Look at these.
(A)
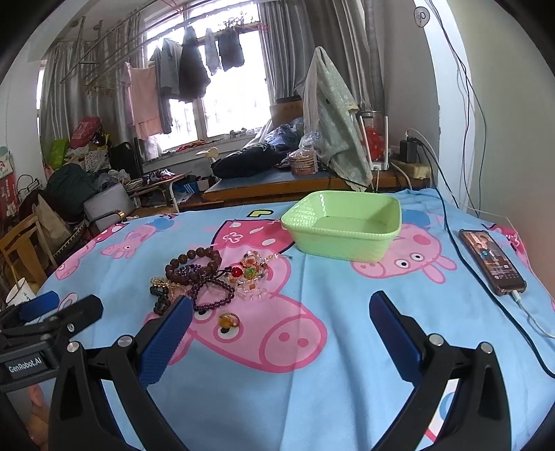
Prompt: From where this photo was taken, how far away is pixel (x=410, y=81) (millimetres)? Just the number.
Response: 439

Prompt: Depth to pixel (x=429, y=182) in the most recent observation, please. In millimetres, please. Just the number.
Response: 475

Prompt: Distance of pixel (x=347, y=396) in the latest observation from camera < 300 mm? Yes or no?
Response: yes

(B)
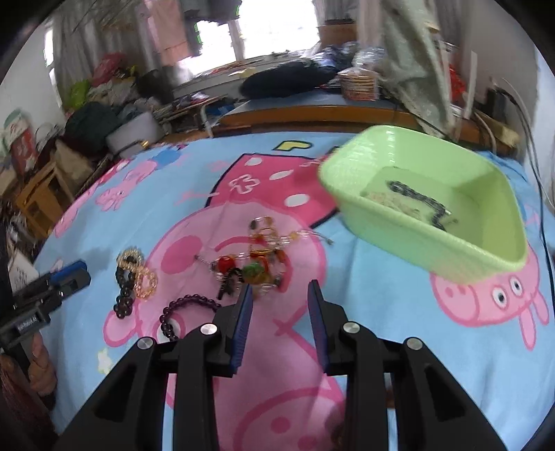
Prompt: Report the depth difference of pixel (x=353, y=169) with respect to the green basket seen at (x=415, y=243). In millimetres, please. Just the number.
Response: 67

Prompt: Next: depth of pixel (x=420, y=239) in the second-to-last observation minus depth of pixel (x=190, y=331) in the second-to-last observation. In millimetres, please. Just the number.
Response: 89

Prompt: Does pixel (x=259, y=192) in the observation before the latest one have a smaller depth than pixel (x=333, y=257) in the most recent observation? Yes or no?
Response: no

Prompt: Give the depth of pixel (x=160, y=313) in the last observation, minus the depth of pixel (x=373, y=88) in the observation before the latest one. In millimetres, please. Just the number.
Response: -522

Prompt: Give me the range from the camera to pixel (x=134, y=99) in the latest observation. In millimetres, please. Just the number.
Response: 1495

